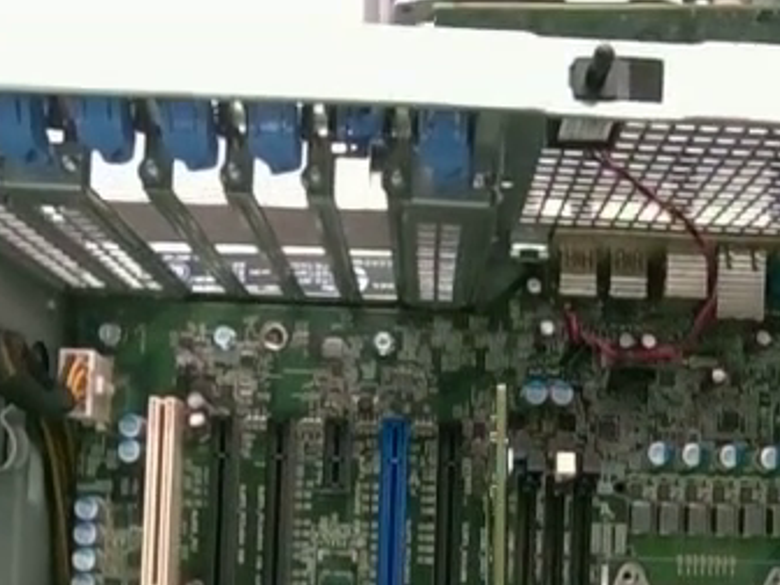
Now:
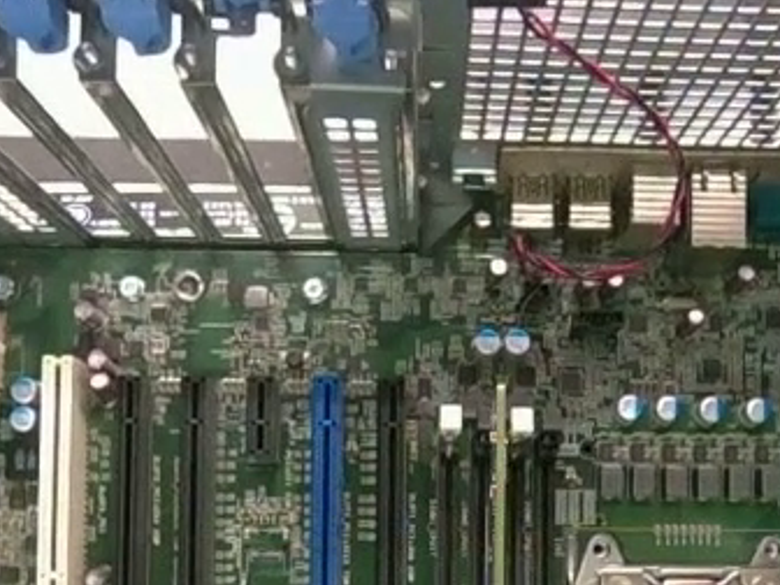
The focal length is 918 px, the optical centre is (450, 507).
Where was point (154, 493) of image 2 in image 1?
[240, 517]
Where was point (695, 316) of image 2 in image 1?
[717, 374]
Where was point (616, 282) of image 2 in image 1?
[649, 342]
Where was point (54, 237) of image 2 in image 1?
[159, 292]
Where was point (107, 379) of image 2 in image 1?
[203, 417]
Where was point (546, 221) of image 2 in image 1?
[590, 289]
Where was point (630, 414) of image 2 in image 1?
[658, 459]
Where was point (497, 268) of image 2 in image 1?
[546, 328]
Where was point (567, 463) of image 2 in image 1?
[602, 500]
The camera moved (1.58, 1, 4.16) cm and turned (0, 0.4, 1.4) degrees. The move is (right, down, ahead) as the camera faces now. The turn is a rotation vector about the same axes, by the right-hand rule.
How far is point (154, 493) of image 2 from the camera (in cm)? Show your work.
Same point in image 1: (240, 517)
Lens distortion: small
Without the rotation = (240, 517) rotated by (0, -0.4, -1.4) degrees = (234, 522)
Parallax in x = 234 - 154 = 80 px
Pixels from centre = 234 - 450 = -216 px
Depth = (focal length * move right - pixels from centre * move ahead) / parallax = (918 * 1.58 - (-216) * 4.16) / 80 = (1450.44 - (-898.56)) / 80 = 2349 / 80 = 29.4 cm
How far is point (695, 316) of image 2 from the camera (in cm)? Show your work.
Same point in image 1: (717, 374)
Lens distortion: small
Without the rotation = (717, 374) rotated by (0, -0.4, -1.4) degrees = (707, 368)
Parallax in y = 368 - 316 = 52 px
Pixels from centre = 368 - 507 = -139 px
Depth = (focal length * move down - pixels from centre * move ahead) / parallax = (918 * 1 - (-139) * 4.16) / 52 = (918 - (-578.24)) / 52 = 1496.24 / 52 = 28.8 cm
